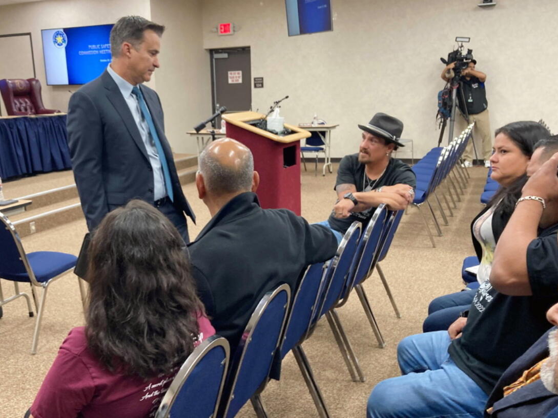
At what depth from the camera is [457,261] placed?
3.99 metres

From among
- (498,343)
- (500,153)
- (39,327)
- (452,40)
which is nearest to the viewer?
(498,343)

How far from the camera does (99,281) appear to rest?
3.55 ft

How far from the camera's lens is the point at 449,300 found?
82.6 inches

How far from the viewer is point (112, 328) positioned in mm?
1060

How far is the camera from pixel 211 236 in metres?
1.38

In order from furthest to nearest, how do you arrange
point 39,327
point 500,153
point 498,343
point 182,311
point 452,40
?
point 452,40 → point 39,327 → point 500,153 → point 498,343 → point 182,311

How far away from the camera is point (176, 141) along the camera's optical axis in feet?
29.3

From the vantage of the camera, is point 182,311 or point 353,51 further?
point 353,51

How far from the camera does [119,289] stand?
3.53 ft

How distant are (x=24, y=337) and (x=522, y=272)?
2.62 meters

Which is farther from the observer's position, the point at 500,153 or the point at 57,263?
the point at 57,263

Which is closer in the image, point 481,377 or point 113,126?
point 481,377

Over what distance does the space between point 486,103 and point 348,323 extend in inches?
234

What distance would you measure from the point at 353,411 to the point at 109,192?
1408mm

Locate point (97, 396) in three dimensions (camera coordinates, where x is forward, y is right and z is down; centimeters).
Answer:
(107, -37, 39)

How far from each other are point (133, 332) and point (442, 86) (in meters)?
7.90

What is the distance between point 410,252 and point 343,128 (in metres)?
4.93

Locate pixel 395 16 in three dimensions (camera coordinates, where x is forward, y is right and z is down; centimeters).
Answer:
(818, 186, -306)

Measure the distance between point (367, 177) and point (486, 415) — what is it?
178cm

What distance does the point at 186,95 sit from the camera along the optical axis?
8984 millimetres

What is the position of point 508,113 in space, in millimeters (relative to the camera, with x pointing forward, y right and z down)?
(7910, 3525, -1467)

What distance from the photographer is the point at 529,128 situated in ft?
6.56
